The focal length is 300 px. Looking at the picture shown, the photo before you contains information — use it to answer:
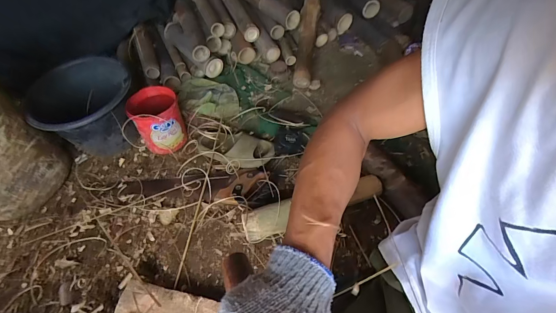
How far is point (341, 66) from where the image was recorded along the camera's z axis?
1198 millimetres

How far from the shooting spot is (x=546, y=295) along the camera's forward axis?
0.272 m

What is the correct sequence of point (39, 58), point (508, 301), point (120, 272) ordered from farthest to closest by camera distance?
point (39, 58), point (120, 272), point (508, 301)

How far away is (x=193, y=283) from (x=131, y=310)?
0.136 meters

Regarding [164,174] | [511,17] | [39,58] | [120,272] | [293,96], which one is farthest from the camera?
[39,58]

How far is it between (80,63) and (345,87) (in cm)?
85.4

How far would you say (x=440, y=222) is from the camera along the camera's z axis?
33.4 centimetres

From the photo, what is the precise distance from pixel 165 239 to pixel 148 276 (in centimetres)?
9.4

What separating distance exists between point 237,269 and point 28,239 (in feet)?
2.429

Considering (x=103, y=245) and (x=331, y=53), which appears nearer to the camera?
(x=103, y=245)

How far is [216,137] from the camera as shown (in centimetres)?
93.2

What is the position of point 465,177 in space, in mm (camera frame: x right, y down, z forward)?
(176, 20, 285)

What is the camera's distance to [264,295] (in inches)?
10.36

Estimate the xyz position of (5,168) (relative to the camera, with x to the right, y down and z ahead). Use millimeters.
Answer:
(-660, 28, 731)

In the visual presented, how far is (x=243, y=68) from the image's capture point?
1.138 metres

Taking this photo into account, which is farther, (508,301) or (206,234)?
(206,234)

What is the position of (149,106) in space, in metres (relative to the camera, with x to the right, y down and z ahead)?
(-0.385, -0.149, 0.910)

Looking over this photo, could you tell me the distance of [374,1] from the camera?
122.0 centimetres

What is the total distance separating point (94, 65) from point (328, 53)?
32.31 inches

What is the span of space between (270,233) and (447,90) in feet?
1.803

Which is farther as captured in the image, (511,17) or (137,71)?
(137,71)

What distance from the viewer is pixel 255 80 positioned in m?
1.111

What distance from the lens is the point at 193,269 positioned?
72.0 cm
